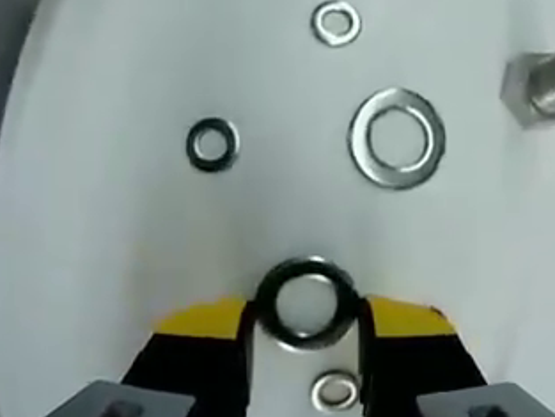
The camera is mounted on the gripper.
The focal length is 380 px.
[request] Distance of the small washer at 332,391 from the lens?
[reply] 0.14 m
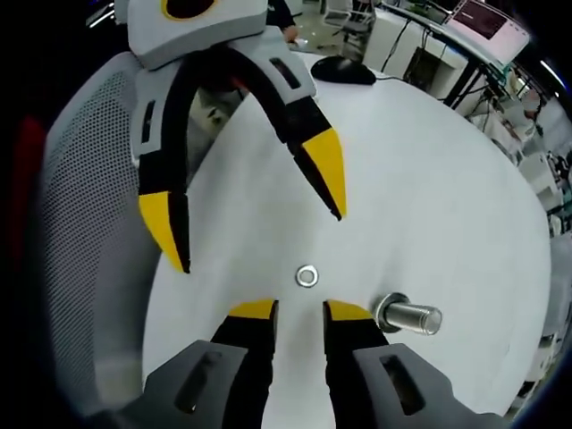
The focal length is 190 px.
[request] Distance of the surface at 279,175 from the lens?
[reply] 0.19 m
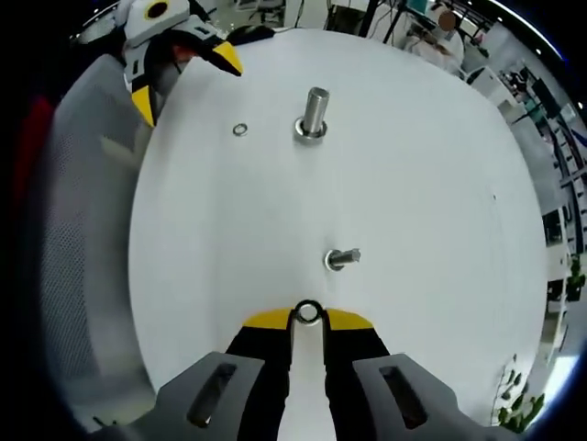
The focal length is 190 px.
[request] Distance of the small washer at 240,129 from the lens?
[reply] 0.21 m
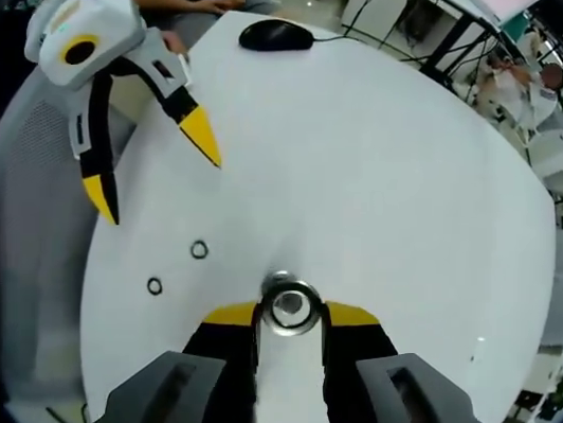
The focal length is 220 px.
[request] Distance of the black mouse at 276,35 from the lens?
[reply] 0.25 m
